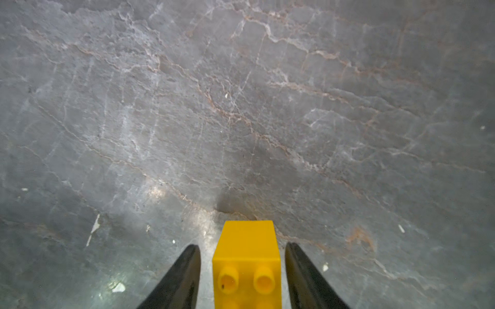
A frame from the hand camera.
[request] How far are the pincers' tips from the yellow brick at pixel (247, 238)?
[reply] 0.3 inches
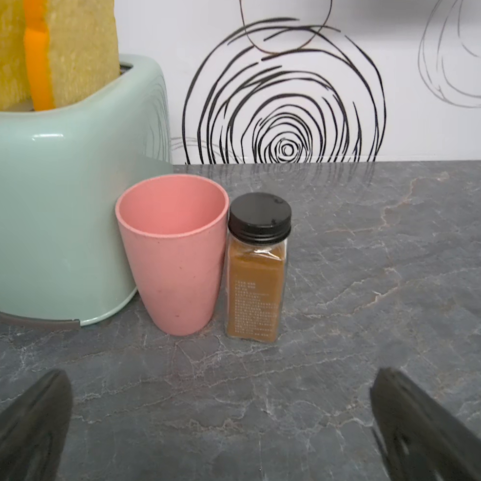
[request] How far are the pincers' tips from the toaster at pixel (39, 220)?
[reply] 6.6 inches
